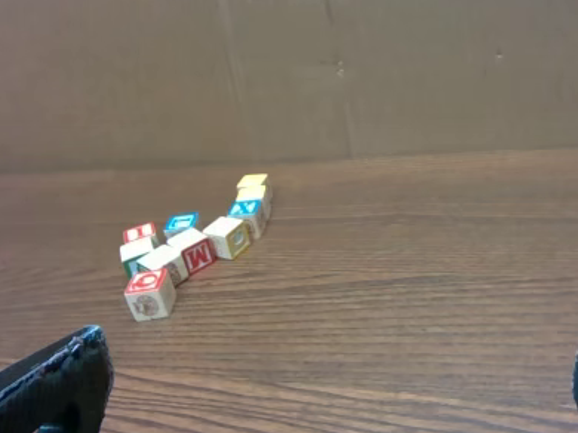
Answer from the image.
<question>Operator question: is the yellow-ringed cube at (x=163, y=258) on the right of the gripper? Return a boolean.</question>
<answer>False</answer>
<question>What is the forward (approach-axis) distance from the jaw tips to the yellow-ringed cube at (x=163, y=258), in centimeters? Roughly is fine. Digits only.</question>
<answer>29</answer>
